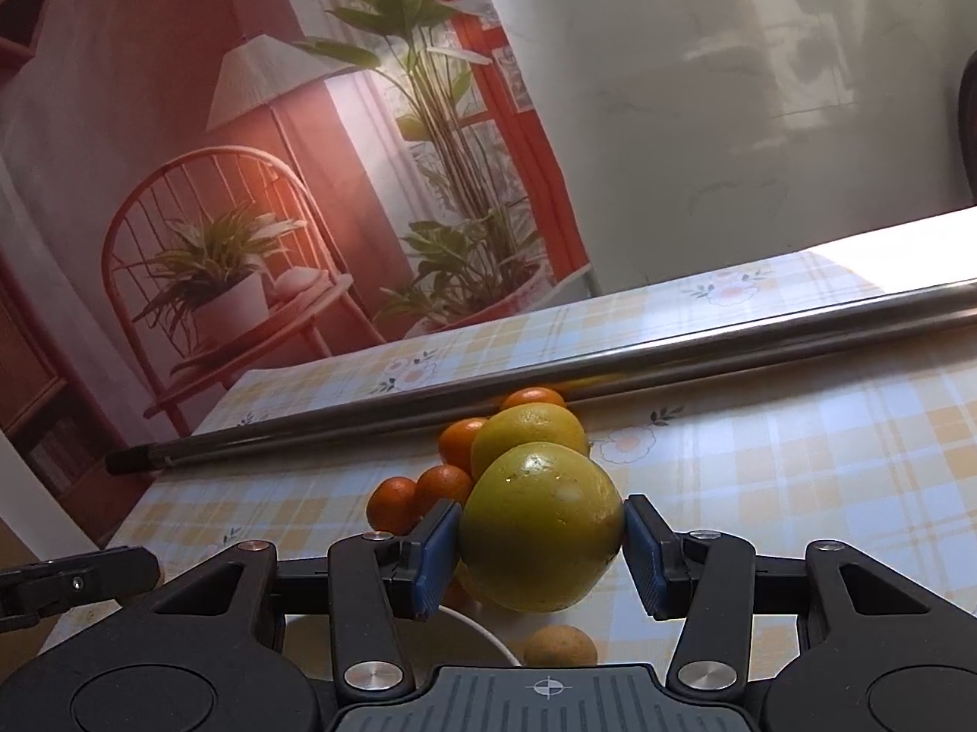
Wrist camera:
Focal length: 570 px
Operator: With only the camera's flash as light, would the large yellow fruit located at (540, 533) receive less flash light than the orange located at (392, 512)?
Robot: No
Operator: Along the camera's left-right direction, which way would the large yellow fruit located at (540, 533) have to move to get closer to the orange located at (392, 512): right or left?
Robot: Left
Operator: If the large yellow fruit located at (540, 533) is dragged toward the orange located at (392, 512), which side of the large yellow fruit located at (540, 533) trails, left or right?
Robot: Right
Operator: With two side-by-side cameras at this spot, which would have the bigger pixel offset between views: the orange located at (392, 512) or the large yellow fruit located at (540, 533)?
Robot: The large yellow fruit
